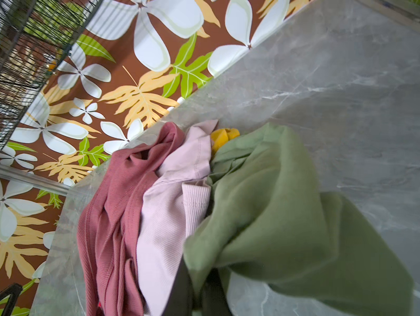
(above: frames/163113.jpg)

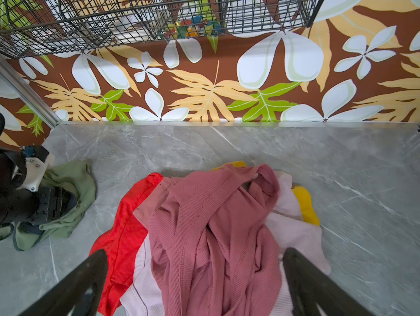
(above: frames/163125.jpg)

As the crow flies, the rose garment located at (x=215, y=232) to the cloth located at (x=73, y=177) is forty-four centimetres.
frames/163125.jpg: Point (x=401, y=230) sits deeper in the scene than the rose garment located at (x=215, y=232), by ten centimetres.
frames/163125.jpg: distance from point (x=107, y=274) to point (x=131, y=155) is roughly thirty centimetres
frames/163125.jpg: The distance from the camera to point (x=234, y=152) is forty-eight centimetres.
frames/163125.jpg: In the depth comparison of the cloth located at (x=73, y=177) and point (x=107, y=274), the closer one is point (x=107, y=274).
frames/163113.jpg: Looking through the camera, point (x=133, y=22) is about thirty-eight centimetres away.
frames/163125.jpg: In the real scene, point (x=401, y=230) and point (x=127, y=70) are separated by sixty-nine centimetres, point to point.
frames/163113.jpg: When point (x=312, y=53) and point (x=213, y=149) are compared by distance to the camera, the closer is point (x=213, y=149).
